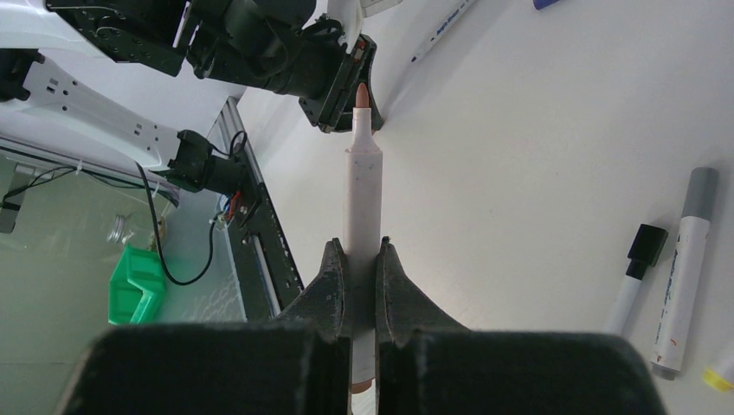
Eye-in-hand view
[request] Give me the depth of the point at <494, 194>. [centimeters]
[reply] The point at <494, 194> sits about 31.6 cm away.
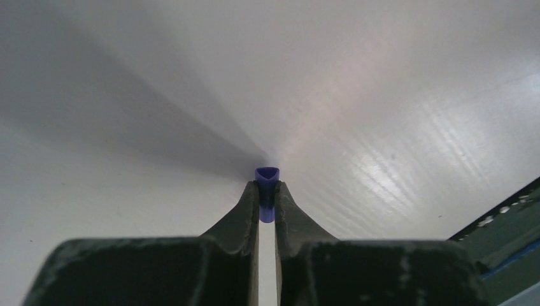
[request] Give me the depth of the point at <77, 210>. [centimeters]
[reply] The point at <77, 210> sits about 14.9 cm away.
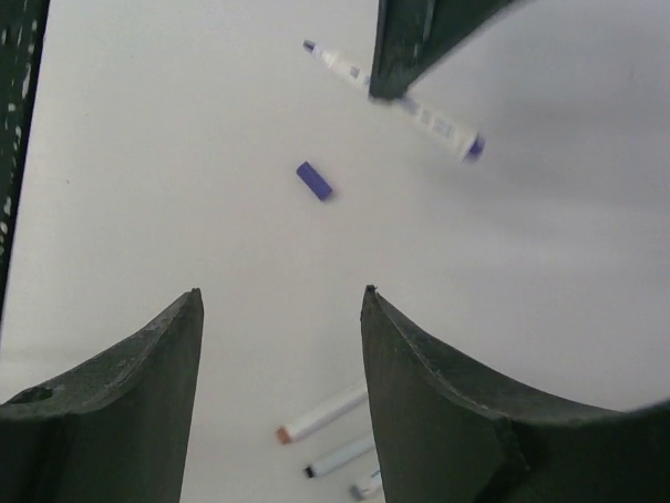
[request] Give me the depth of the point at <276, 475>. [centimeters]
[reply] The point at <276, 475> sits about 31.6 cm away.
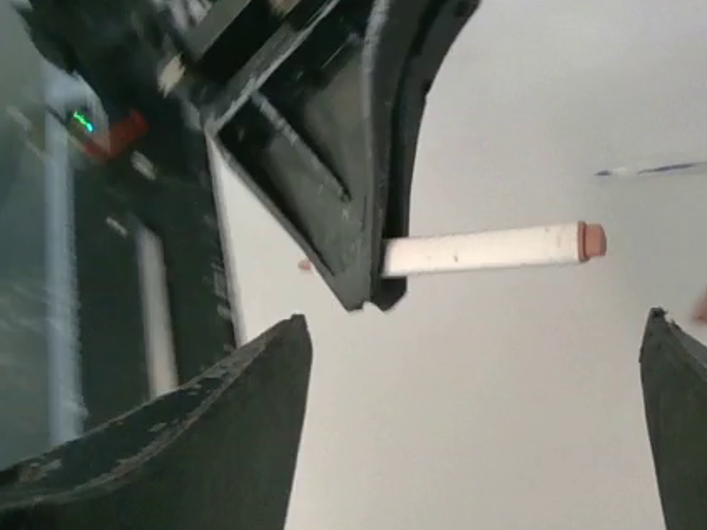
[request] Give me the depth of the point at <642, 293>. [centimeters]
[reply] The point at <642, 293> sits about 48.8 cm away.
